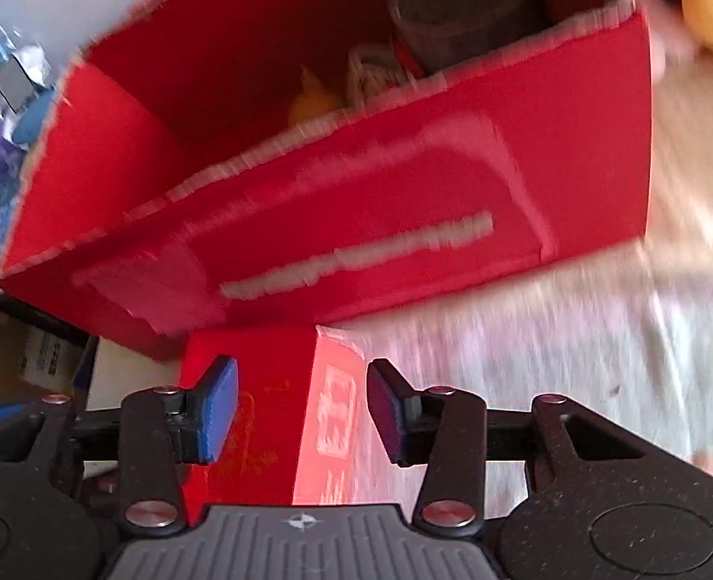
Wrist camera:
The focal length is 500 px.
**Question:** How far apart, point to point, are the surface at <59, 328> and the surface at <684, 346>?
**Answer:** roughly 113.8cm

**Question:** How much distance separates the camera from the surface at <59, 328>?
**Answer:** roughly 98.9cm

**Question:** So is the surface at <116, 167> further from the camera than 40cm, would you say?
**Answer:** nope

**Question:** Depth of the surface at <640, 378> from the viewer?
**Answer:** roughly 18.8cm

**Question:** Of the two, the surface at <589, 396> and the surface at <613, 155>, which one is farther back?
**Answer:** the surface at <589, 396>

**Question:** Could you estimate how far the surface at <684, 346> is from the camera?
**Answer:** roughly 18.3cm

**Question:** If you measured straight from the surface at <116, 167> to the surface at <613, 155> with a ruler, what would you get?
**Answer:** roughly 30.0cm

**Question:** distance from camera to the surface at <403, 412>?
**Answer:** roughly 9.9cm

